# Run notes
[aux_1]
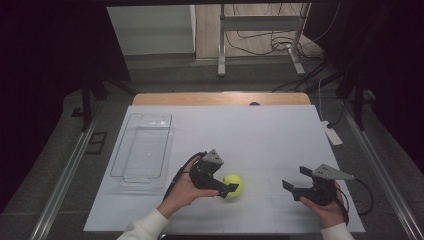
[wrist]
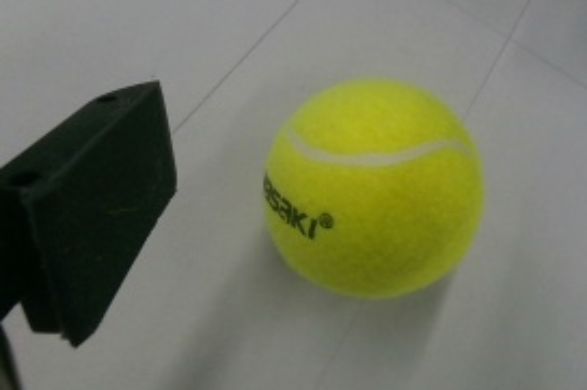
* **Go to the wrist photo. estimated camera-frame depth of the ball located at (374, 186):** 116 mm
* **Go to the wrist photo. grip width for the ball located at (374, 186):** 61 mm
